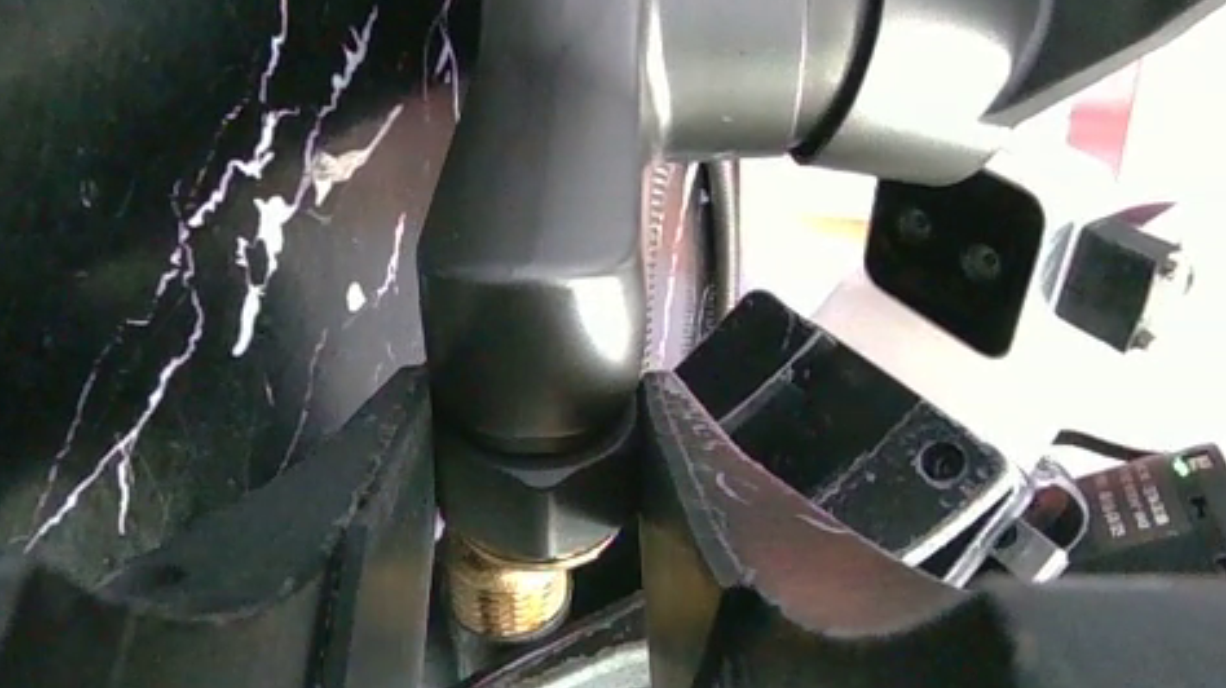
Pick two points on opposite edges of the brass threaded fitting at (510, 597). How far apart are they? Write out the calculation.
Real size ≈ 2.0 cm
Endpoints: (449, 581), (564, 611)
Size in pixels = √((564 − 449)² + (611 − 581)²) = 119 px
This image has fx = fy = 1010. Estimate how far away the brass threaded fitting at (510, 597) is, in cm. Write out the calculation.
Distance from the camera = focal length × real size ÷ size in pixels = 1010 × 2.0 ÷ 119 = 17.0 cm
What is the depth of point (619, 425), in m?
0.137
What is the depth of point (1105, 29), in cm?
17.6
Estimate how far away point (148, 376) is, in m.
0.139
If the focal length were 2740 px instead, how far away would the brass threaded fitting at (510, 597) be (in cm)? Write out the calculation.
Distance from the camera = focal length × real size ÷ size in pixels = 2740 × 2.0 ÷ 119 = 46.1 cm
